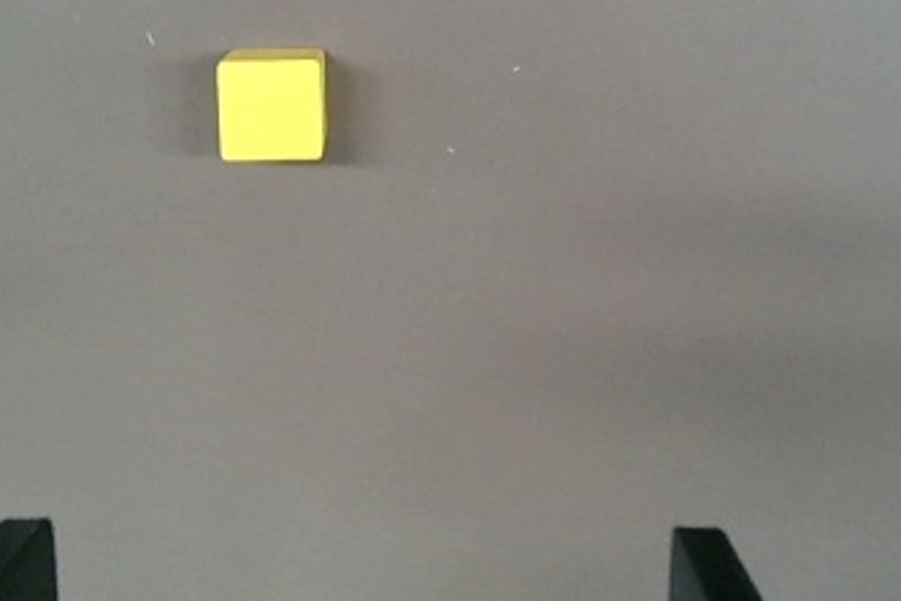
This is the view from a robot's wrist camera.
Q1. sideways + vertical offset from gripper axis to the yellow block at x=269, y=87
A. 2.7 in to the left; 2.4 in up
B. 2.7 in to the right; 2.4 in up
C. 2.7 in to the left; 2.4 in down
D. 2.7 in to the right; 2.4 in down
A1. A

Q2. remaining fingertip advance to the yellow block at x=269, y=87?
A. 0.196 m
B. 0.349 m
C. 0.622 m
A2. B

